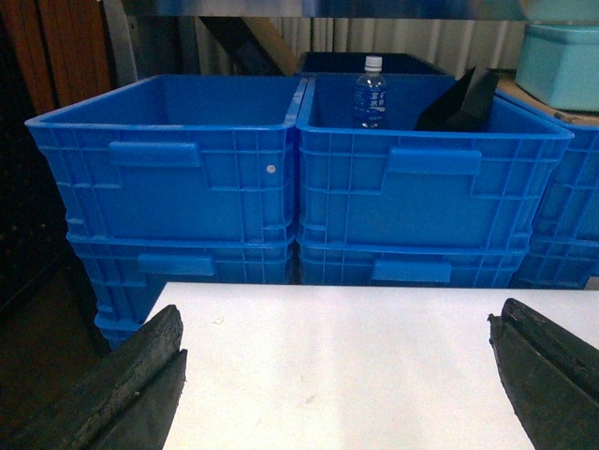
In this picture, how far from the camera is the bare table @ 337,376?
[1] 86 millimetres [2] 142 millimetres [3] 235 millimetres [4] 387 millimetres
[4]
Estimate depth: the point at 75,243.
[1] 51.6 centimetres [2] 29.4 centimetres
[1]
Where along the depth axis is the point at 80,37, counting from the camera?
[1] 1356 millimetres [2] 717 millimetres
[2]
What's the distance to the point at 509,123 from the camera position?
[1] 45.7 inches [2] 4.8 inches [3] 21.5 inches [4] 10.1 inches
[3]
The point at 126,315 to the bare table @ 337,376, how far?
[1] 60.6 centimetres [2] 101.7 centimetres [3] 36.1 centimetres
[3]
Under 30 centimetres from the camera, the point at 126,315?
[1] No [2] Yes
[1]
